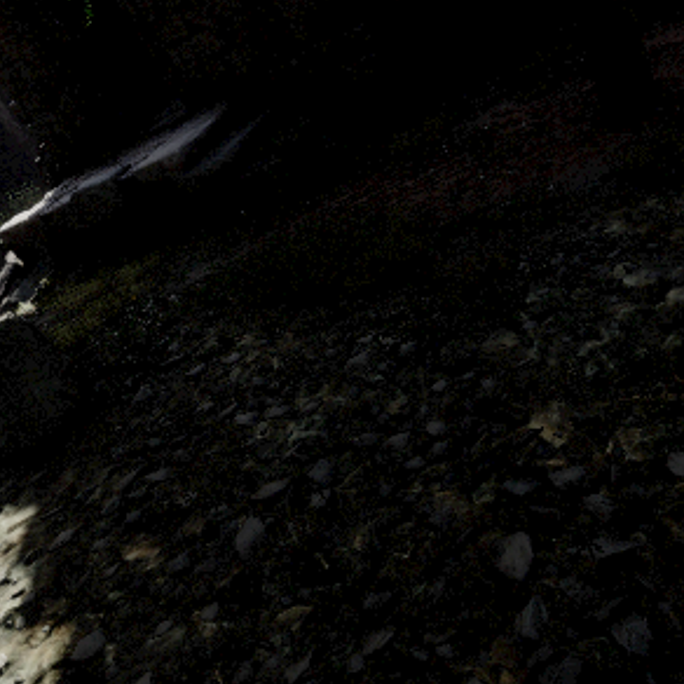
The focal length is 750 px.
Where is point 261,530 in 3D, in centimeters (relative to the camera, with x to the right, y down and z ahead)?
(-35, 86, 371)

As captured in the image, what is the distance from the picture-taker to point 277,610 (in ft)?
10.6

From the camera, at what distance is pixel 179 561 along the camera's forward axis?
377cm

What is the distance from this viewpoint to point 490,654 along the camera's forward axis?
2.60 metres

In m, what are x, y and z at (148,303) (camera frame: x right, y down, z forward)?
(-1.86, -0.43, 7.67)

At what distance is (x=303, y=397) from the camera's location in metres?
4.67

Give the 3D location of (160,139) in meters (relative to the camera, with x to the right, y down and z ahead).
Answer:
(-2.72, -3.16, 11.58)

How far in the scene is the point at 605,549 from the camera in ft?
8.78

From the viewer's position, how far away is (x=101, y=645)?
3.55m

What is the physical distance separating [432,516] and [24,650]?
2020mm

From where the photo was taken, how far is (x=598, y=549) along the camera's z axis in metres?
2.66

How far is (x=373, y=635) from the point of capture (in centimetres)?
289

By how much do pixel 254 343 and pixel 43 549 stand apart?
1.94 metres

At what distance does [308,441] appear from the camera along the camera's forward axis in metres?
4.16
